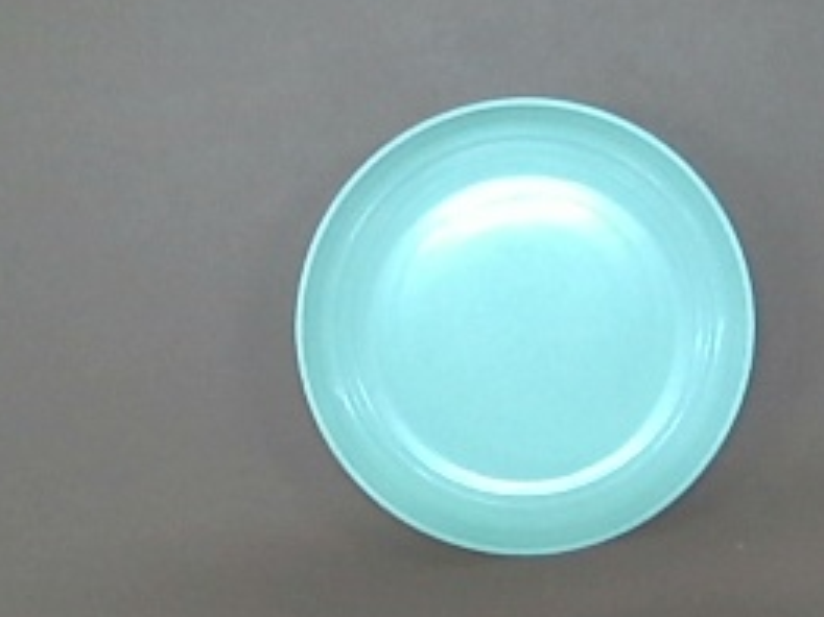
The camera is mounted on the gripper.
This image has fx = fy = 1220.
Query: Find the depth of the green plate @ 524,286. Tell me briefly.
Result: Around 53.8cm.
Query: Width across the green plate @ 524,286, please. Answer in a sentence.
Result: That'd be about 19.6cm.
